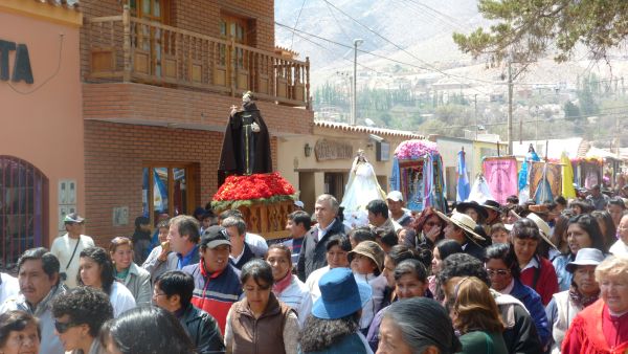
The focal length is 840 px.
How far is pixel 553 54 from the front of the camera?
1427 cm

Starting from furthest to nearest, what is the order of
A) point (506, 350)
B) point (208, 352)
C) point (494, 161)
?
point (494, 161) → point (208, 352) → point (506, 350)

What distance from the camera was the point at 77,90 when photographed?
1388 centimetres

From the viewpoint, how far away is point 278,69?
18328 millimetres

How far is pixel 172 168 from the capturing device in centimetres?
1683

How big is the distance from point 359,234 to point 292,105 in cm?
1168

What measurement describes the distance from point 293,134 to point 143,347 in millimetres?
16165

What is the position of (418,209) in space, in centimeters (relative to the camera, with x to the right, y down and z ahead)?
(183, 58, 1487)

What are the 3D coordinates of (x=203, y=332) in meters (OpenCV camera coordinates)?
(-0.68, 0.95, 5.17)

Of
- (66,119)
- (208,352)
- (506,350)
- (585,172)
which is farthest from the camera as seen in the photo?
(585,172)

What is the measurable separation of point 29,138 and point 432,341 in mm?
10890

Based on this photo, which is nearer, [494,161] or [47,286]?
[47,286]

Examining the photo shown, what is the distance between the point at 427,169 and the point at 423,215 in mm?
5498

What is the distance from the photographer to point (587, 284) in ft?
19.0

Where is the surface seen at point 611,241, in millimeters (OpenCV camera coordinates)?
(3134, 678, 8883)

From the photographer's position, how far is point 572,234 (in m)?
7.58

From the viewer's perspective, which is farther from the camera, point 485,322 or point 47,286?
point 47,286

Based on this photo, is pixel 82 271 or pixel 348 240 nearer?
pixel 82 271

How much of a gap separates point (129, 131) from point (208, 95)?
1562 mm

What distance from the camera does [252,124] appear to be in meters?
11.2

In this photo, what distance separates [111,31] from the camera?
1377 centimetres

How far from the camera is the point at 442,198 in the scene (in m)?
14.7

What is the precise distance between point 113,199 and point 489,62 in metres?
6.88
